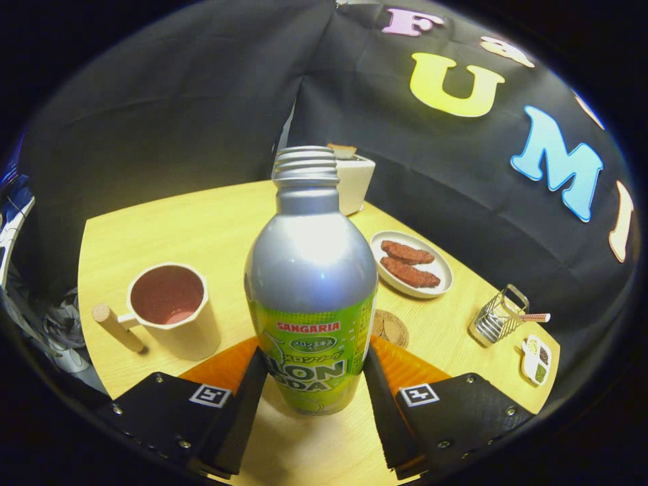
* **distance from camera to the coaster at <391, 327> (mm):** 258
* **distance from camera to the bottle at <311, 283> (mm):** 78
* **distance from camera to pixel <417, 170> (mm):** 610
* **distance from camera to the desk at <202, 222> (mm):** 476
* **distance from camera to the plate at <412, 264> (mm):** 427
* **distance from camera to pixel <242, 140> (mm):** 789
